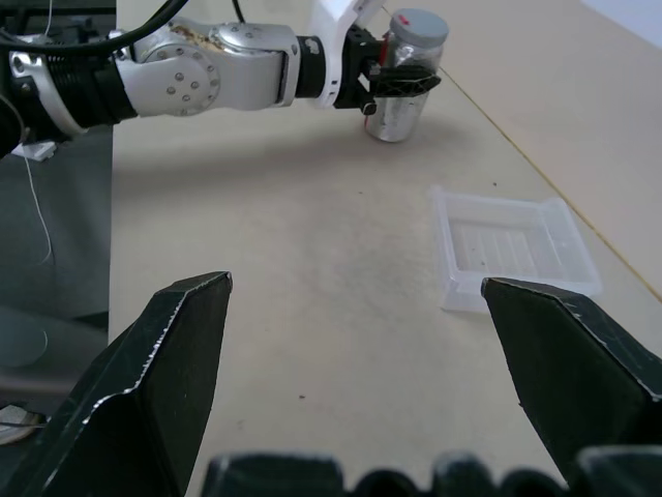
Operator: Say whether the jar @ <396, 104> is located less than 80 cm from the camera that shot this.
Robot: Yes
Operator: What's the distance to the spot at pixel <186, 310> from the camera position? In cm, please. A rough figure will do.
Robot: Approx. 7 cm
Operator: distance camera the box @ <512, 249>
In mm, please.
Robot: Approx. 315 mm
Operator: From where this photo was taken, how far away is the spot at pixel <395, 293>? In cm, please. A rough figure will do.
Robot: Approx. 28 cm
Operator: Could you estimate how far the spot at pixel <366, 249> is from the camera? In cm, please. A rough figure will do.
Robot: Approx. 30 cm
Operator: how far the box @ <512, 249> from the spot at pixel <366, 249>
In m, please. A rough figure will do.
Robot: Approx. 0.11 m
